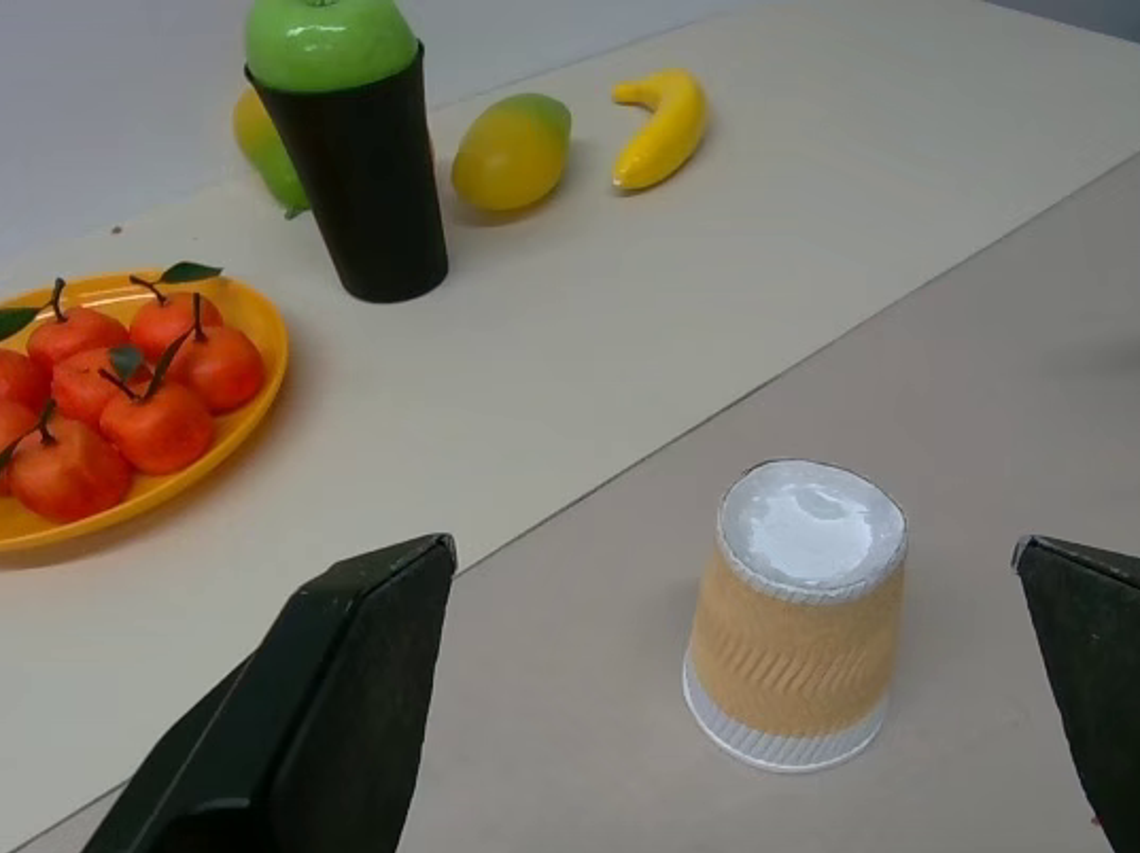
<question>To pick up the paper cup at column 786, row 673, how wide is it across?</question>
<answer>2.3 inches</answer>
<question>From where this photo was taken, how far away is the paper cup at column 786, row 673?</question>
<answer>9.6 inches</answer>
